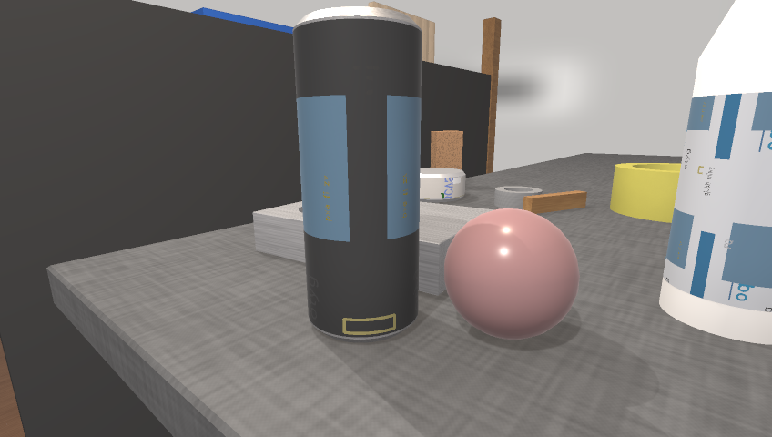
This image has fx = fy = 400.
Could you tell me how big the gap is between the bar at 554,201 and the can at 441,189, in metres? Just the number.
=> 0.089
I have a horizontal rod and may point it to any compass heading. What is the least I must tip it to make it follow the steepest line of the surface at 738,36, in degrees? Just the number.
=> 68
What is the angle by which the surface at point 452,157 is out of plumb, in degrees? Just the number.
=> 0
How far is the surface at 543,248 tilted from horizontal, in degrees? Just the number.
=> 50
